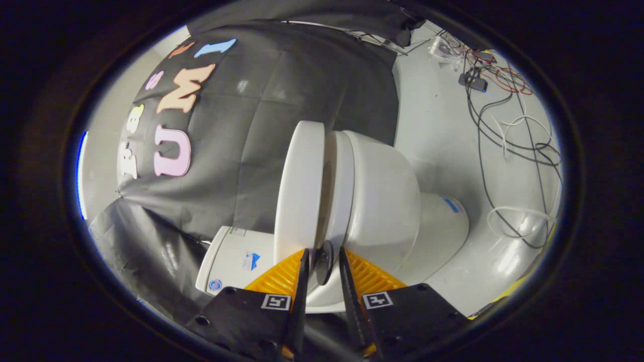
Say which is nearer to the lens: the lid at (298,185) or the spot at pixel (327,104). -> the lid at (298,185)
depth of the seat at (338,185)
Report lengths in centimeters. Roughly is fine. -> 14 centimeters
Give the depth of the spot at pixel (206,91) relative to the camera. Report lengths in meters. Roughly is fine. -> 0.51 meters
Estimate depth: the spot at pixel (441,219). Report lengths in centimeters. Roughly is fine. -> 28 centimeters
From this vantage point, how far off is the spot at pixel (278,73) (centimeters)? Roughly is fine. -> 54 centimeters
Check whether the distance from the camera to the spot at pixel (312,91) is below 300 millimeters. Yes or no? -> no
